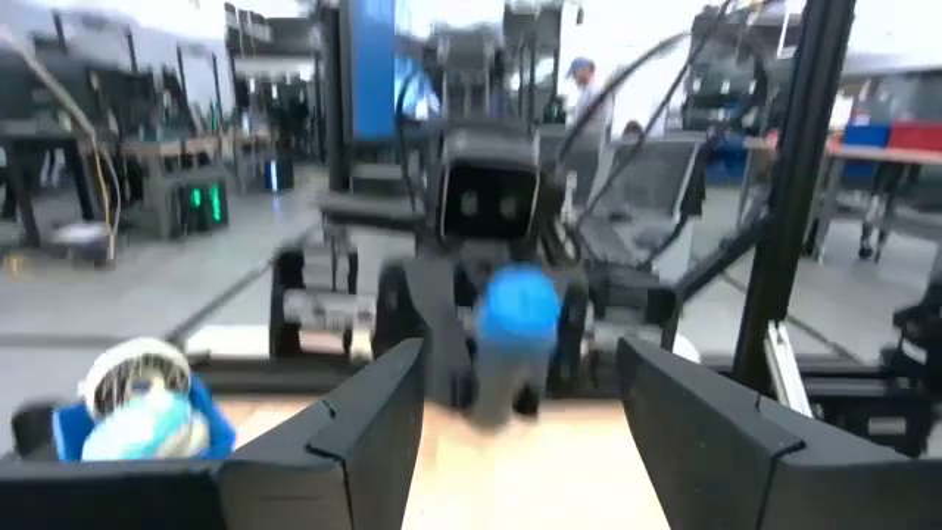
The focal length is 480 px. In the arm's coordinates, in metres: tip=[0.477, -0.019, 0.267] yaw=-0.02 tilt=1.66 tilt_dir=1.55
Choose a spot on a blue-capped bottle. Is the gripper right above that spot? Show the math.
Blue-capped bottle: at (521, 306)
Spot straight below the gripper: (518, 352)
Offset right in the picture ≈ 0.000 m
Offset up in the picture ≈ -0.004 m
Picture right, in the arm's axes = (cos(yaw), sin(yaw)) = (cos(-0.02), sin(-0.02)) = (1.000, -0.020)
Picture up, in the arm's axes = (-sin(yaw), cos(yaw)) = (0.020, 1.000)
Move = offset right × picture right + offset up × picture up = 0.000 × (1.000, -0.020) + (-0.004) × (0.020, 1.000) = (0.000, -0.004) m
Target = tip + move = (0.477, -0.019) + (0.000, -0.004) = (0.477, -0.023) m
Length of the move = √(0.000² + (-0.004)²) = 0.004 m
Lined up (within 0.02 m)? 0.004 < 0.02, so yes
